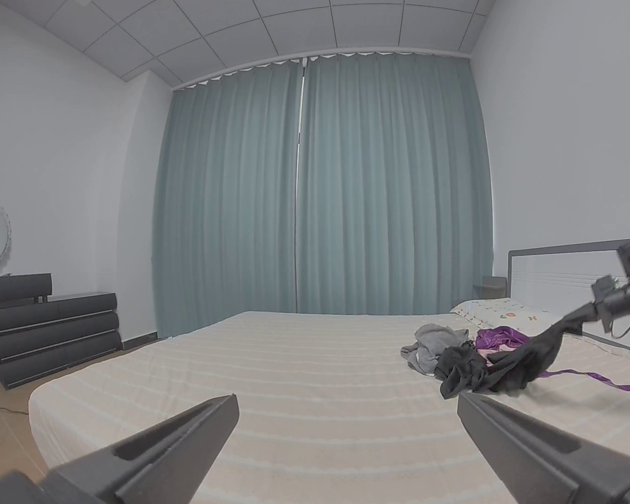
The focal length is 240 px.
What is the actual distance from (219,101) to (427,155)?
2.197 metres

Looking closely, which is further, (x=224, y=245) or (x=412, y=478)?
(x=224, y=245)

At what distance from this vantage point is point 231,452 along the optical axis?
33.2 centimetres

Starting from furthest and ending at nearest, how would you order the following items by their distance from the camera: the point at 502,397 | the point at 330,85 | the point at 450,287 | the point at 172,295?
the point at 172,295 → the point at 330,85 → the point at 450,287 → the point at 502,397

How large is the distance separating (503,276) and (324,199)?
1585mm

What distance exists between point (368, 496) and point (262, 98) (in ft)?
9.238

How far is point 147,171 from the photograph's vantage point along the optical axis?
231.5 cm

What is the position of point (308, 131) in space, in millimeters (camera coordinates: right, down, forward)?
(-82, -1095, 2094)

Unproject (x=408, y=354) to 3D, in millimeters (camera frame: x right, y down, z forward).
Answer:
(330, 364, 766)

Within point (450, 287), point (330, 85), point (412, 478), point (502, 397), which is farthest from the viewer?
point (330, 85)

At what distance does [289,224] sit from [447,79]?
81.38 inches

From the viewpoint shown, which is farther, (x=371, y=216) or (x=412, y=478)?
(x=371, y=216)

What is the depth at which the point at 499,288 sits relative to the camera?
1473mm

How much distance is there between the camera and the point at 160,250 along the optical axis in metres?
2.377

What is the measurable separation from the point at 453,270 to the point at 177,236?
2.623 m

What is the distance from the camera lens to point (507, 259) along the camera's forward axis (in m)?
1.477

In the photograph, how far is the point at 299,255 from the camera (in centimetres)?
204.0

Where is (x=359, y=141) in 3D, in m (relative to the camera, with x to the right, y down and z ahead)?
(0.364, -0.970, 1.992)

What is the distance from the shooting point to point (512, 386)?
41.8 cm

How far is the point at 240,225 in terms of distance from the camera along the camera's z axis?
7.130 ft

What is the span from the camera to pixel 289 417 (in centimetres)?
45.0

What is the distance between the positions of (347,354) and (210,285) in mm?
1787

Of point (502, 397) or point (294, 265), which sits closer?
point (502, 397)
